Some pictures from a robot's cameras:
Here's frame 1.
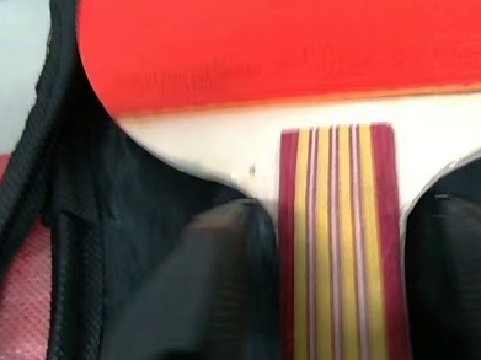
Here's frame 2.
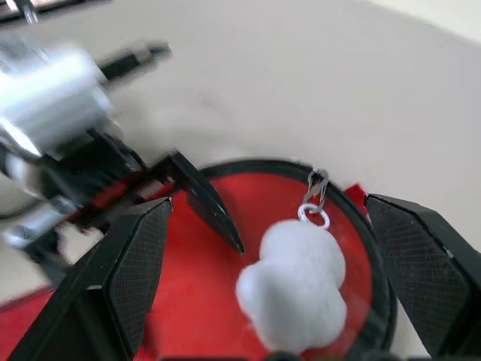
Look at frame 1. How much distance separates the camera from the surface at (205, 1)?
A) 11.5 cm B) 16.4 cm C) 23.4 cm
A)
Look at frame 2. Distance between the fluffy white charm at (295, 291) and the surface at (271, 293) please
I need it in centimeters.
1.2 cm
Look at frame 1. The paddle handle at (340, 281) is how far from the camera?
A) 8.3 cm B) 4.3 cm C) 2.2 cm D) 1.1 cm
A)
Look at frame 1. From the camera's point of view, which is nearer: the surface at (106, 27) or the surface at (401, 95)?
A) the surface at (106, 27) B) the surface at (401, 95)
B)
